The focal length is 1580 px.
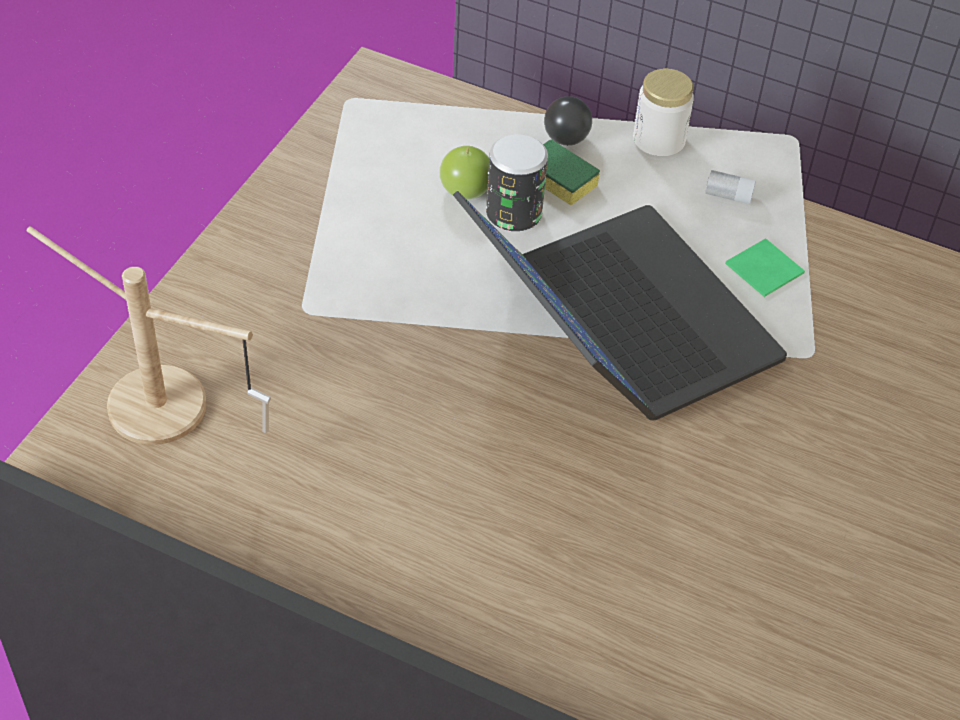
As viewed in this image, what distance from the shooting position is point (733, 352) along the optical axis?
1.924m

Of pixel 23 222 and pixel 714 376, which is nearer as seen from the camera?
pixel 714 376

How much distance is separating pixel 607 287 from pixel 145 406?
58.8 cm

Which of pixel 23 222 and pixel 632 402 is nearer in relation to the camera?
pixel 632 402

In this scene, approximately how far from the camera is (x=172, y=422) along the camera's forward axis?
181.5 cm

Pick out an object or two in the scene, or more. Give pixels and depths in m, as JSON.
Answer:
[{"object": "sponge", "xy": [568, 174], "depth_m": 2.093}, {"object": "ball", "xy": [568, 120], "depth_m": 2.123}]

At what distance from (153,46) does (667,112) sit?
161.5cm

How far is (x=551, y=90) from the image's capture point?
8.716 feet

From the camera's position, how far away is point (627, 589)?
1711 mm

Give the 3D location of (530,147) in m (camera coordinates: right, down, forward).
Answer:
(0.064, -0.270, 2.004)

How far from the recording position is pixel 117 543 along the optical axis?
5.302ft

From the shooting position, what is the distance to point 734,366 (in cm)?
190.9

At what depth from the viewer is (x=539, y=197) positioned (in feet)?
6.650

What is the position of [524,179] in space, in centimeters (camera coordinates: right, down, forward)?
(5.6, -22.7, 198.4)

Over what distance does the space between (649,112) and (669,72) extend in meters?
0.064

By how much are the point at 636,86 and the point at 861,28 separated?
40.3 centimetres

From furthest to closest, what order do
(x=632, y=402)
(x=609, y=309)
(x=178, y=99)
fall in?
(x=178, y=99)
(x=609, y=309)
(x=632, y=402)

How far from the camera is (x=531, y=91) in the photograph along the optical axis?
8.786 feet
